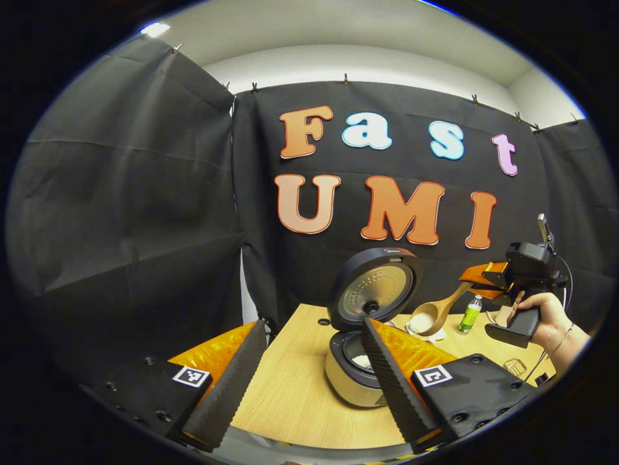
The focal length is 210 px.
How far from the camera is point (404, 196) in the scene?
2.589 ft

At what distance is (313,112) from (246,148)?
397 mm

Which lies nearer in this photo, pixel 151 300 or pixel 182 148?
pixel 151 300

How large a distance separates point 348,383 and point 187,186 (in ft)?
2.89

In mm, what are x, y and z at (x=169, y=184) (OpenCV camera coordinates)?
(-502, -197, 598)

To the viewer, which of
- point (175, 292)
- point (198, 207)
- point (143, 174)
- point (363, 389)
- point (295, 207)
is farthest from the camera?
point (295, 207)

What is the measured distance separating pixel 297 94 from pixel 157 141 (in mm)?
726

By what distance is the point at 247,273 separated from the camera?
1078mm

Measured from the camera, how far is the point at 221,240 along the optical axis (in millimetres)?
901

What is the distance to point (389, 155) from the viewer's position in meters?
0.79

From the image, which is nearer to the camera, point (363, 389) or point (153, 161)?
point (363, 389)

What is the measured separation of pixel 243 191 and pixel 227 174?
13.2 cm

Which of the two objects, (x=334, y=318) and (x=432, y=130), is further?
(x=432, y=130)

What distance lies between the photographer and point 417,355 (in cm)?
8.3

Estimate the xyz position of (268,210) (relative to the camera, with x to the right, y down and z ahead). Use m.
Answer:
(-0.212, -0.127, 1.048)

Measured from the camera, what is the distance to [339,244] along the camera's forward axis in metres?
0.92

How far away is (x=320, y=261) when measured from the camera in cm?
97.0

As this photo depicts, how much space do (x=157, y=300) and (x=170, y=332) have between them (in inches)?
6.52

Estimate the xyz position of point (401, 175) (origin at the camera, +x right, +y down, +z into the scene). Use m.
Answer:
(0.388, -0.273, 0.783)

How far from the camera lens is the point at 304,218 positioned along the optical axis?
95.4cm

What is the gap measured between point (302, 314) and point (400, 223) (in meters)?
0.62

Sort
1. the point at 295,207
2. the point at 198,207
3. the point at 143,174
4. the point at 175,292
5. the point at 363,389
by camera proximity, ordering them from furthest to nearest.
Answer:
1. the point at 295,207
2. the point at 198,207
3. the point at 175,292
4. the point at 143,174
5. the point at 363,389

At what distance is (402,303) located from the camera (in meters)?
0.47
